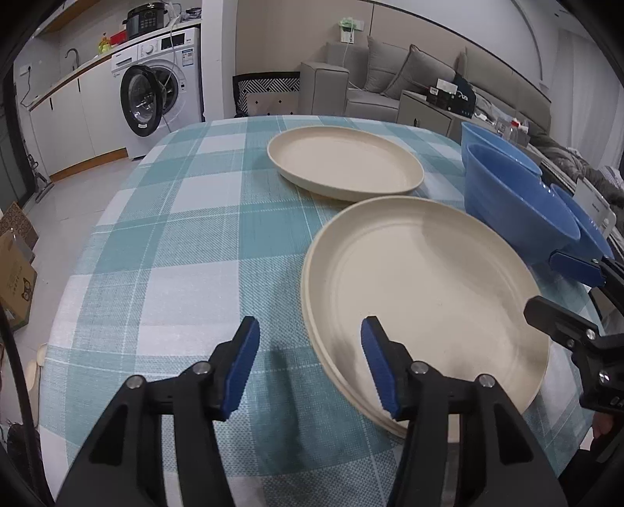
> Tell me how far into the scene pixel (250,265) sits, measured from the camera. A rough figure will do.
7 in
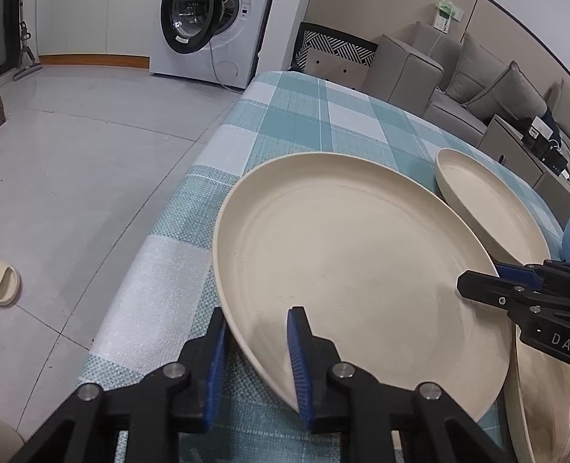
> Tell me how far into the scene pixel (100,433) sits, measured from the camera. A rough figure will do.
2 in
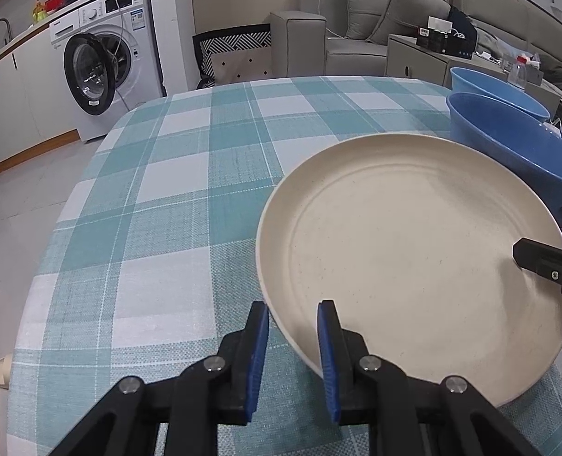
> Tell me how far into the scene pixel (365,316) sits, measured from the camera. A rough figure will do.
6 in
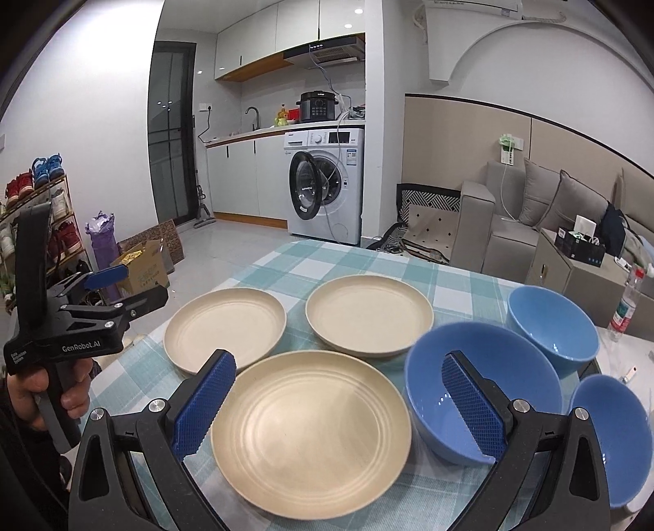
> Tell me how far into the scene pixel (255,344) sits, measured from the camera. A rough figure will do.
13 in
